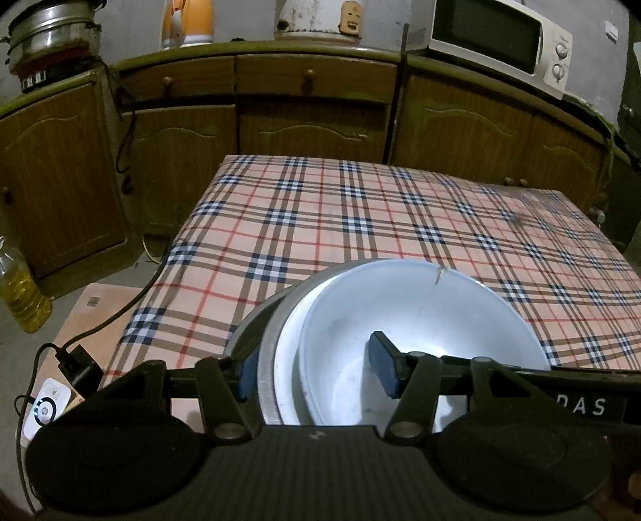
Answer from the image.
The camera sees the plaid table at 320,224 at a depth of 0.38 meters.
From where the picture was taken, the spot at pixel 382,166 is about 0.56 meters away.
Given the spot at pixel 278,213 and the white plate at 289,348, the farther one from the lens is the spot at pixel 278,213.
The camera is separated from the white bowl at 421,320 by 0.17 meters.
Of the spot at pixel 101,100 and the grey metal plate at 268,341, the more remote from the camera is the spot at pixel 101,100.
Measured in 3D, the distance from the white plate at 289,348 to the white bowl at 421,320 is 0.09 meters.
When the spot at pixel 309,292 and the spot at pixel 163,193 are compared by distance to the camera, the closer is the spot at pixel 309,292.
The real-world distance between the grey metal plate at 268,341 and the plaid table at 320,224 is approximately 0.28 meters.
